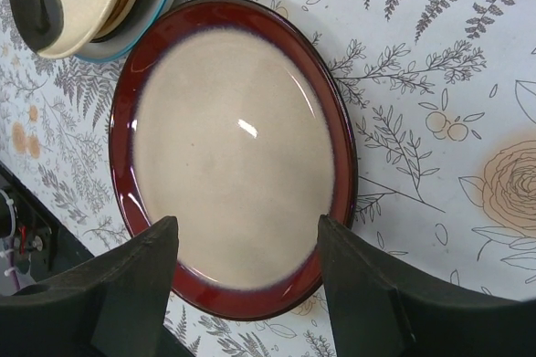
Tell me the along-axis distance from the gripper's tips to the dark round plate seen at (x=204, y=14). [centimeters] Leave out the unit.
13

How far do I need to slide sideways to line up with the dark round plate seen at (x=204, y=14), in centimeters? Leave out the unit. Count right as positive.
-3

